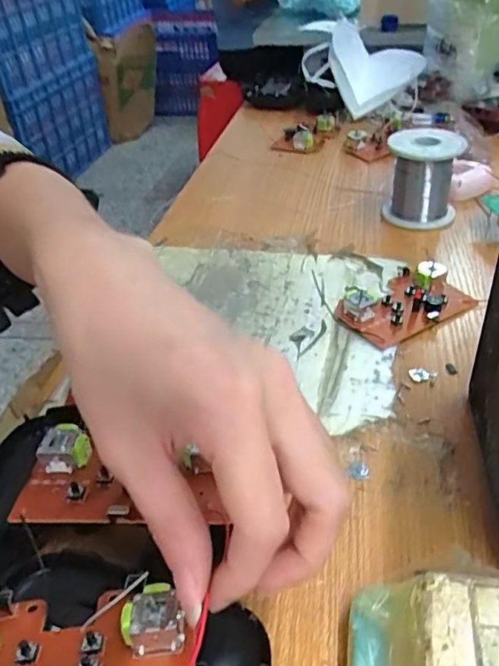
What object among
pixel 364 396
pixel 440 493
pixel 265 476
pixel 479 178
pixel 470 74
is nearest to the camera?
pixel 265 476

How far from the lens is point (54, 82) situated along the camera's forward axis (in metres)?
2.567

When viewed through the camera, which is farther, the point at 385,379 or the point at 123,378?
the point at 385,379

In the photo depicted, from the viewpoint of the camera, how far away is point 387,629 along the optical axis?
7.43 inches

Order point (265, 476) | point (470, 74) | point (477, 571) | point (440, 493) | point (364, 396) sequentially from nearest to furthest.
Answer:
1. point (265, 476)
2. point (477, 571)
3. point (440, 493)
4. point (364, 396)
5. point (470, 74)

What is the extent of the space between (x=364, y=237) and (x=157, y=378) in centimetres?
35.2

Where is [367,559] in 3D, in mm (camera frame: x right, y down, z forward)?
(51, 98, 232)

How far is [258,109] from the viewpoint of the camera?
2.503ft

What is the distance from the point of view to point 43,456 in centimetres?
25.2

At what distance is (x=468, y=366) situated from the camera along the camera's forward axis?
33.2 cm

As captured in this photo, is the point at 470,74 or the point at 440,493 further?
the point at 470,74

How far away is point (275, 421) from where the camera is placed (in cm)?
16.8

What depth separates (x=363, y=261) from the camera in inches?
16.97

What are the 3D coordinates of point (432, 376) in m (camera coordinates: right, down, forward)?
(0.108, 0.026, 0.324)

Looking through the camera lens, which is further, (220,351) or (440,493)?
(440,493)

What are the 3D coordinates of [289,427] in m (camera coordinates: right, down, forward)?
(0.012, 0.029, 0.170)

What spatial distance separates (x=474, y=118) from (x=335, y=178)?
234mm

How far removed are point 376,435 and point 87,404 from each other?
16.1cm

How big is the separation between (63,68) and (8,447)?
2656 millimetres

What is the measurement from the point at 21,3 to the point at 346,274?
2443 millimetres

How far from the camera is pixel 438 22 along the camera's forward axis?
71.2 centimetres

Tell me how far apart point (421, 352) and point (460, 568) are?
179 mm

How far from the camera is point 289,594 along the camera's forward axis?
22.1 cm
